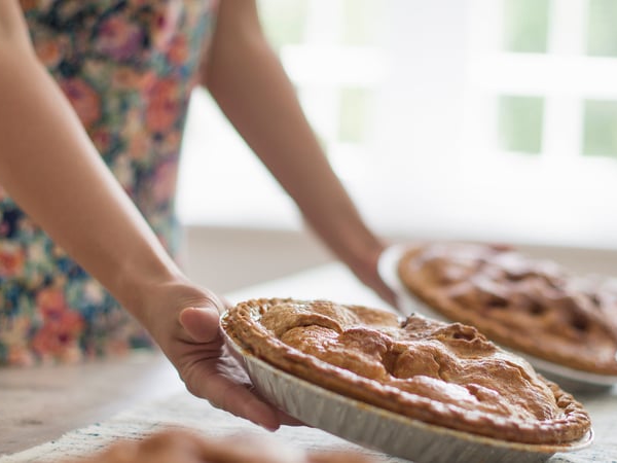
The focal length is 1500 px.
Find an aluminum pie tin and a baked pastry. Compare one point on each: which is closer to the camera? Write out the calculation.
Aluminum pie tin: at (539, 364), depth: about 114.0 cm
Baked pastry: at (408, 366), depth: about 91.2 cm
Compare the depths: 91.2 < 114.0
Closer: baked pastry
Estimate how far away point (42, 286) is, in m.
1.304
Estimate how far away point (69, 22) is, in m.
1.242
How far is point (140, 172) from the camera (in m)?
1.361
